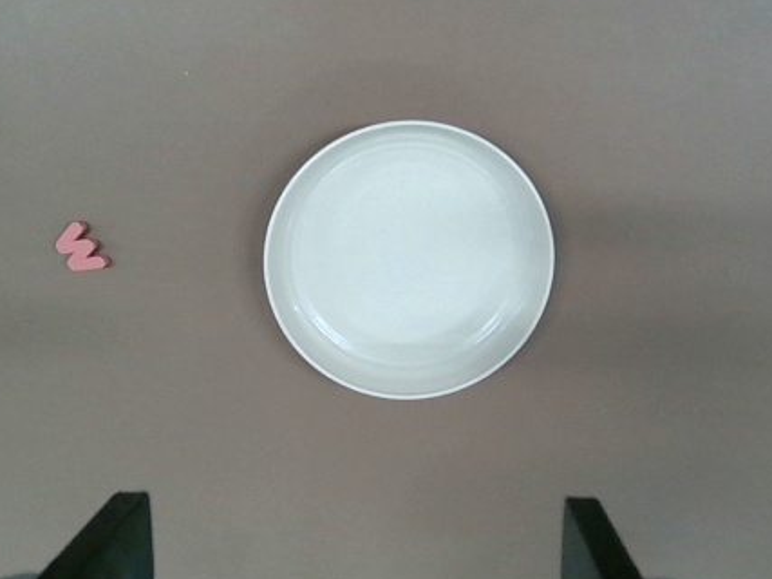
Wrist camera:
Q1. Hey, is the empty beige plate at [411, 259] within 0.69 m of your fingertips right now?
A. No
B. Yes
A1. B.

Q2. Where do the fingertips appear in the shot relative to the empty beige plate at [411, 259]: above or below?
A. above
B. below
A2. B.

